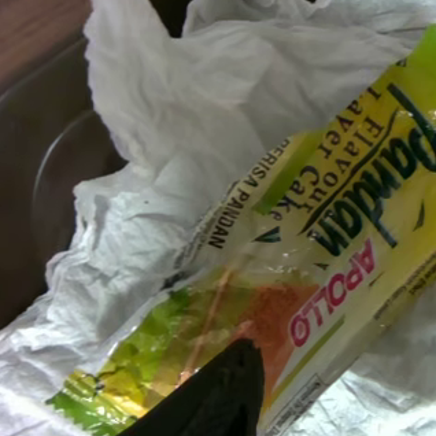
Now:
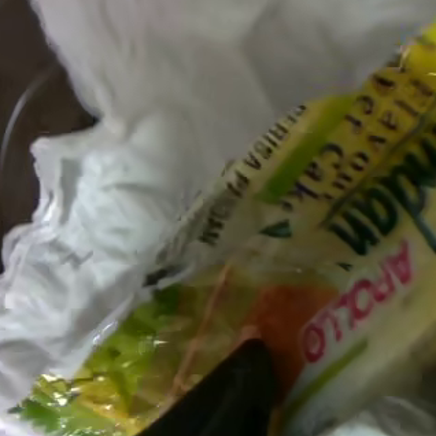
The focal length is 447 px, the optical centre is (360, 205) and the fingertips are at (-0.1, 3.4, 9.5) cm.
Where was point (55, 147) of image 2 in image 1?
[91, 187]
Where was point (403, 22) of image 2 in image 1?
[358, 79]
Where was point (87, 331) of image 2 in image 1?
[113, 332]
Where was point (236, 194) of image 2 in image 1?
[239, 206]
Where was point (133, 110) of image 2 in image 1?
[159, 159]
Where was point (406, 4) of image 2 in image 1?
[361, 71]
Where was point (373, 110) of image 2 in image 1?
[339, 141]
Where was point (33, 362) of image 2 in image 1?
[68, 363]
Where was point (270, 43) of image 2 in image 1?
[263, 103]
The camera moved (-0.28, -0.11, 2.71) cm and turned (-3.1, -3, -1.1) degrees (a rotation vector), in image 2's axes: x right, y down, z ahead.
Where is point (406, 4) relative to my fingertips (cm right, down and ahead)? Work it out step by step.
Same point in image 1: (361, 71)
Lens distortion: small
With the camera's turn undone = (361, 71) rotated by (3.1, 3, 1.1) degrees = (388, 44)
Parallax in y = 44 - 4 = 40 px
Pixels from centre = 44 - 205 = -161 px
Depth = (focal length * move down - pixels from centre * move ahead) / parallax = (447 * (-0.11) - (-161) * 2.71) / 40 = (-49.17 - (-436.31)) / 40 = 387.14 / 40 = 9.7 cm
Right of the camera = (x - centre x) * depth / focal length = (406 - 360) * 9.7 / 447 = 1.0 cm
Down from the camera = (y - centre y) * depth / focal length = (4 - 205) * 9.7 / 447 = -4.4 cm
From the fingertips = (right, down, depth) - fingertips = (1.0, -4.4, 9.7) - (-0.1, 3.4, 9.5) = (1.1, -7.8, 0.2) cm
Between the fingers? no
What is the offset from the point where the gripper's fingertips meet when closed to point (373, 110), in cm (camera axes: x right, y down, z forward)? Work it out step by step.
Same point in image 1: (339, 141)
Lens distortion: small
With the camera's turn undone = (339, 141) rotated by (3.1, 3, 1.1) degrees = (364, 116)
Parallax in x = 364 - 373 = -9 px, too small to triangulate
Estimated depth ~ 7.7 cm
Right of the camera = (x - centre x) * depth / focal length = (373 - 360) * 7.7 / 447 = 0.2 cm
Down from the camera = (y - centre y) * depth / focal length = (110 - 205) * 7.7 / 447 = -1.6 cm
From the fingertips = (right, down, depth) - fingertips = (0.2, -1.6, 7.7) - (-0.1, 3.4, 9.5) = (0.3, -5.0, -1.8) cm
Between the fingers? no
